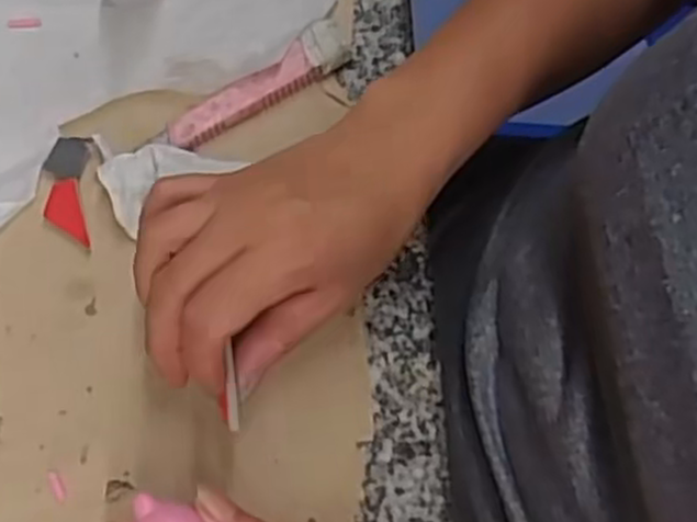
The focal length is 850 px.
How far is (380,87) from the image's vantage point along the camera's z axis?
0.382 m

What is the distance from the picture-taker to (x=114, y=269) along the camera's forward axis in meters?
0.390

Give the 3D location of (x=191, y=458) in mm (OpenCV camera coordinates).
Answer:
(-69, 85, 376)

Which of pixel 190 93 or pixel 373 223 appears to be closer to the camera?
pixel 373 223

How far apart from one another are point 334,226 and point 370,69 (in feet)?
0.469

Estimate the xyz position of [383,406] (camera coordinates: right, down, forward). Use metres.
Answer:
(0.014, 0.064, 0.396)

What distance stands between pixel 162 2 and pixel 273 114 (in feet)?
0.288

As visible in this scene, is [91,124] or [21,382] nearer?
[21,382]

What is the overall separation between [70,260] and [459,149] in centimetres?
18.3

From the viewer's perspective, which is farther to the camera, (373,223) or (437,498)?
(437,498)

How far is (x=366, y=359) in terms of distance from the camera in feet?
1.318

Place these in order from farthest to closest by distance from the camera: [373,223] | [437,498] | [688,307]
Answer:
[437,498]
[373,223]
[688,307]

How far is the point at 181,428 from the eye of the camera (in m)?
0.379

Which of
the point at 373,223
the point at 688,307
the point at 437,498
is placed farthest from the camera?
the point at 437,498

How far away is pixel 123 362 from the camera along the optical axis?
0.380 m

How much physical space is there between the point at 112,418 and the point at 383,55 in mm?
230

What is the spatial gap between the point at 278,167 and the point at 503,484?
0.526 feet

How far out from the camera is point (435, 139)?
0.366m

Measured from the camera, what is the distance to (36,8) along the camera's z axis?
1.404 ft

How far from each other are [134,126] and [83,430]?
0.146 m

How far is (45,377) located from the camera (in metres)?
0.372

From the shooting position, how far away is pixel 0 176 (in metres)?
0.392

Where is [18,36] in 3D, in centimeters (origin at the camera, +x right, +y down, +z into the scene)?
(-17.3, -11.7, 42.2)
